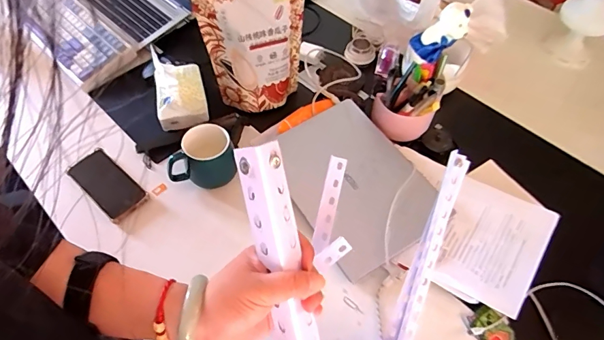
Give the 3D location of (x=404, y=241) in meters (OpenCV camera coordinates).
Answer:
(0.168, 0.118, 0.676)

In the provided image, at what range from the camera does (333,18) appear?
1.079m

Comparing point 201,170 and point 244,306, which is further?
point 201,170

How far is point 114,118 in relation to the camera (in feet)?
2.866

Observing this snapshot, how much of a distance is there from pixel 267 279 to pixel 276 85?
0.569 m

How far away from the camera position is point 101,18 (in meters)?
1.009

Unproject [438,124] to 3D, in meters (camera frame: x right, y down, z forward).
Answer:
(0.277, -0.092, 0.857)

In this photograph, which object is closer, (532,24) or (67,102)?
(67,102)

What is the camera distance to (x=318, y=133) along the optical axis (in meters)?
0.810

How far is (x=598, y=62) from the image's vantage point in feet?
3.295

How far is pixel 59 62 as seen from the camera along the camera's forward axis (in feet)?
3.028

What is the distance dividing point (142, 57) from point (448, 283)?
796 millimetres

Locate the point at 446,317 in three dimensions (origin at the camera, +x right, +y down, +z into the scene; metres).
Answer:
(0.222, 0.227, 0.632)

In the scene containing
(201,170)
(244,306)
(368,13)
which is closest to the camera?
(244,306)

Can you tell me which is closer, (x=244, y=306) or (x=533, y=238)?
(x=244, y=306)

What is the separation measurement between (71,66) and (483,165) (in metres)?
0.888

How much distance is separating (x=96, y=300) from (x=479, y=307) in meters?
0.546

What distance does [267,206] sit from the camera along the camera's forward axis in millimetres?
343

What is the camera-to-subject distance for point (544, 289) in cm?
65.6

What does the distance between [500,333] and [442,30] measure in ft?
1.555

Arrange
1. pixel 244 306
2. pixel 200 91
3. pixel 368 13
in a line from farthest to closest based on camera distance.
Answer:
1. pixel 368 13
2. pixel 200 91
3. pixel 244 306

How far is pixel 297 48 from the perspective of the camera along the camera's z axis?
0.842 meters

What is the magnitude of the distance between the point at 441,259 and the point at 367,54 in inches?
19.74
